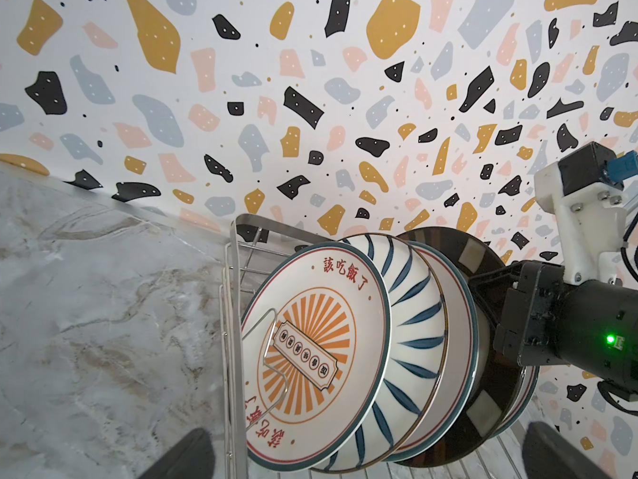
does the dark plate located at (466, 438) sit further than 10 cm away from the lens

Yes.

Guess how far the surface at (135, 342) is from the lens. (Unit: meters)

Around 0.320 m.

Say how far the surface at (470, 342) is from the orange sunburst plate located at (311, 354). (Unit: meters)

Around 0.138 m.

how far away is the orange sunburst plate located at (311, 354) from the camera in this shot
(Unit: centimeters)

Around 28.3 cm.

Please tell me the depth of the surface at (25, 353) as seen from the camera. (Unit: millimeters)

Around 278 mm.

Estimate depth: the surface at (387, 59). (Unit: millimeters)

Around 405 mm.

